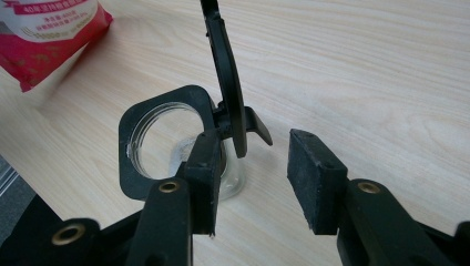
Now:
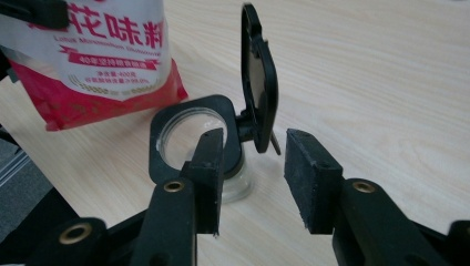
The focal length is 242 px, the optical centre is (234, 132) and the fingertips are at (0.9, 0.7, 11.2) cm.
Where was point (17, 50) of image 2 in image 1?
out of view
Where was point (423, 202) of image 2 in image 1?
[437, 186]
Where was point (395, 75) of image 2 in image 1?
[400, 39]
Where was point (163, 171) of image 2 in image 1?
[134, 181]
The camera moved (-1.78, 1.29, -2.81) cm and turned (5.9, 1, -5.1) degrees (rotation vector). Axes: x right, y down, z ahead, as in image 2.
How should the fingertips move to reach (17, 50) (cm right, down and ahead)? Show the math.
Match in image 1: out of view, so can't triangulate
Depth ≈ 19.1 cm
Right of the camera ≈ -17.3 cm
Down from the camera ≈ -6.6 cm
Offset = (right, down, depth) - fingertips = (-17.3, -6.6, 19.1) - (0.9, 0.7, 11.2) = (-18.2, -7.3, 7.9) cm
If I closed now, would that point be between the fingertips? no
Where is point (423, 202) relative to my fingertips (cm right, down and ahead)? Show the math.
Match in image 1: (437, 186)
Lens distortion: small
Corrected for the turn = (437, 186) rotated by (-5.9, -1, 5.1) degrees = (430, 230)
Shift in y = 230 - 202 = 28 px
Pixels from centre = 230 - 132 = 98 px
Depth = (focal length * move down - pixels from centre * move ahead) / shift = (242 * 1.29 - 98 * (-2.81)) / 28 = (312.18 - (-275.38)) / 28 = 587.56 / 28 = 21.0 cm
Right of the camera ≈ 16.6 cm
Down from the camera ≈ 6.1 cm
Offset = (right, down, depth) - fingertips = (16.6, 6.1, 21.0) - (0.9, 0.7, 11.2) = (15.7, 5.4, 9.8) cm
If I closed now, would that point be between the fingertips? no
